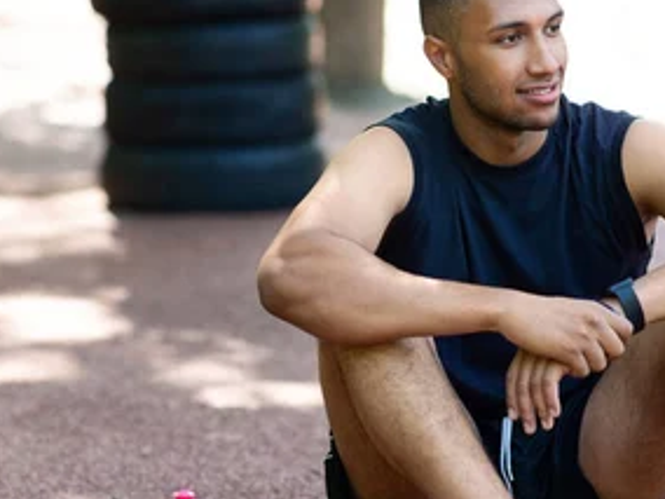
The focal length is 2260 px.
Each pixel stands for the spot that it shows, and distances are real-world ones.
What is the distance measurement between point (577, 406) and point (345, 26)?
9.73 meters

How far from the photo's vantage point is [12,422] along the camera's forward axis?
6.16 meters

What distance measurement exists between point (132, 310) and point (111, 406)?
1441 mm

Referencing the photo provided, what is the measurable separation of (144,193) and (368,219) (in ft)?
18.4

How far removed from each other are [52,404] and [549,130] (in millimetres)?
2358

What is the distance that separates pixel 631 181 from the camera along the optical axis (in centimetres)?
443

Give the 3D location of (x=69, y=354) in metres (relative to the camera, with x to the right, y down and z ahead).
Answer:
(-0.82, 0.33, 7.06)

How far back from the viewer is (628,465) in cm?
428

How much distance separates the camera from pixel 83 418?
6.21 meters

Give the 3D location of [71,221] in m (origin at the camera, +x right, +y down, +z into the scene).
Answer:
(-1.12, -0.12, 9.72)

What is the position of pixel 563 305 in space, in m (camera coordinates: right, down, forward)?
(0.41, 0.10, 4.04)

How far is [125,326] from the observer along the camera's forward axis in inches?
295

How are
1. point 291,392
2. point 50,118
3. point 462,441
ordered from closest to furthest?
point 462,441 → point 291,392 → point 50,118

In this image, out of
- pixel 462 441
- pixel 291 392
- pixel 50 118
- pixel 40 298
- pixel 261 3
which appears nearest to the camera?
pixel 462 441

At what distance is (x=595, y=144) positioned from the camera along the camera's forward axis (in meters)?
4.46

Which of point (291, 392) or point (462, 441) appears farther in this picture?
point (291, 392)

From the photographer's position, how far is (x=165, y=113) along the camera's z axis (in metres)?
9.67

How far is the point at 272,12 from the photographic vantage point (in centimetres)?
968

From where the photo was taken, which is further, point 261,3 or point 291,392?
point 261,3

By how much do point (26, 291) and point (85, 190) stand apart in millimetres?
2524

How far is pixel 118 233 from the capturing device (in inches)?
370

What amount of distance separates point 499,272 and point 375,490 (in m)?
0.49

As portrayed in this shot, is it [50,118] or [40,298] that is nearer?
[40,298]
